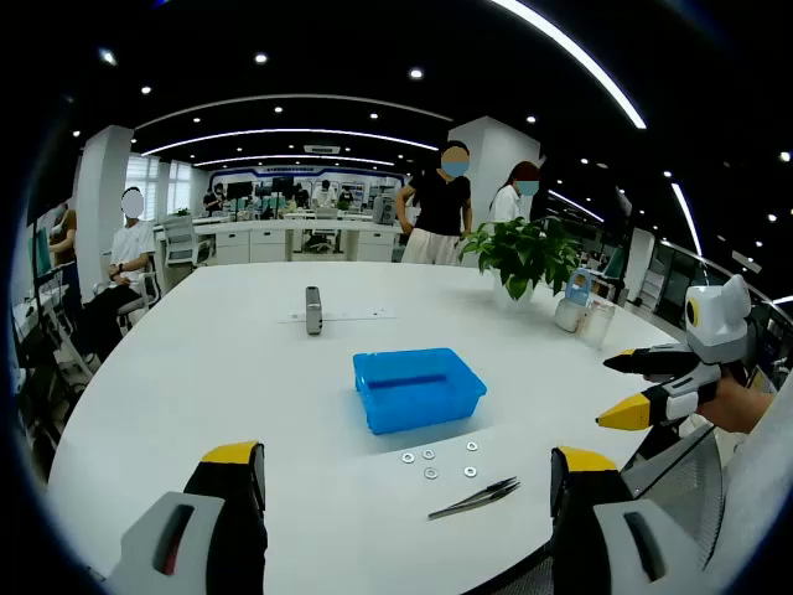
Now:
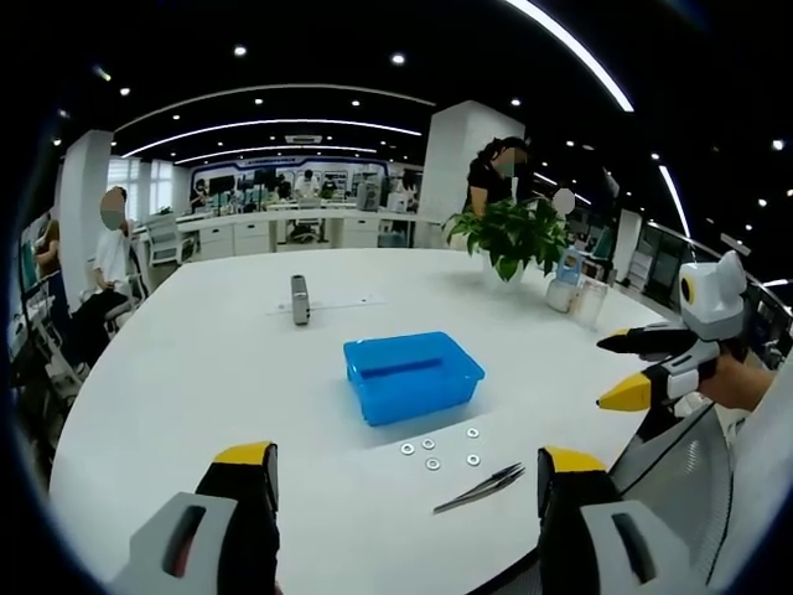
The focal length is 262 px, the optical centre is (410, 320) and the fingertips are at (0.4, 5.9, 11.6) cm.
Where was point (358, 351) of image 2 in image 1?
[367, 363]
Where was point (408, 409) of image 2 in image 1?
[411, 420]
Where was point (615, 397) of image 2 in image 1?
[614, 415]
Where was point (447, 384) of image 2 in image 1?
[451, 399]
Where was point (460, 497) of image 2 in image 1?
[455, 506]
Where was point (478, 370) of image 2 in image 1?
[481, 386]
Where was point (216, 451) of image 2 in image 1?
[207, 450]
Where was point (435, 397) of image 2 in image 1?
[438, 410]
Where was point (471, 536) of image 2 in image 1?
[463, 543]
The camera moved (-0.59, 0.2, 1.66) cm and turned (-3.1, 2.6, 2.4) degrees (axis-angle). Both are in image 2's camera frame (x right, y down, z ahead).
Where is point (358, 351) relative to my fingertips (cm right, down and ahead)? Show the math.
Same point in image 1: (367, 363)
Lens distortion: small
Corrected for the turn = (367, 363) rotated by (3.1, -2.6, -2.4) degrees = (357, 351)
Shift in x = 357 - 358 = -1 px, too small to triangulate
Depth by eye ≈ 36.6 cm
Right of the camera ≈ -7.4 cm
Down from the camera ≈ 4.4 cm
From the fingertips = (right, down, depth) - fingertips = (-7.4, 4.4, 36.6) - (0.4, 5.9, 11.6) = (-7.8, -1.5, 25.0) cm
Would closing now pinch that exact spot? no
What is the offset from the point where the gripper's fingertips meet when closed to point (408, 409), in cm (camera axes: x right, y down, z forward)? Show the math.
Same point in image 1: (411, 420)
Lens distortion: small
Corrected for the turn = (411, 420) rotated by (3.1, -2.6, -2.4) degrees = (403, 404)
Shift in x = 403 - 408 = -5 px, too small to triangulate
Depth by eye ≈ 30.5 cm
Right of the camera ≈ -0.3 cm
Down from the camera ≈ 10.8 cm
From the fingertips = (right, down, depth) - fingertips = (-0.3, 10.8, 30.5) - (0.4, 5.9, 11.6) = (-0.7, 4.9, 18.9) cm
Would closing now pinch that exact spot? no
